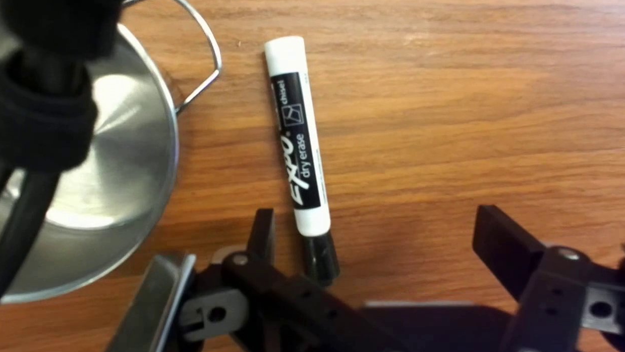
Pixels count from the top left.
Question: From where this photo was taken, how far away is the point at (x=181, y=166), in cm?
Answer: 17.7 cm

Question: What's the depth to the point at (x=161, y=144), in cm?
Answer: 17.2 cm

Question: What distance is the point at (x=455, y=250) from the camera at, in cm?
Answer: 20.7 cm

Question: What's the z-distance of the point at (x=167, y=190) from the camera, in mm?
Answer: 118 mm

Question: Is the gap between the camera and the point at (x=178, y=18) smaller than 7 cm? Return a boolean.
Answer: false

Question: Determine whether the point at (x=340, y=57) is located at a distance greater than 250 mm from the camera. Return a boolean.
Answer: false

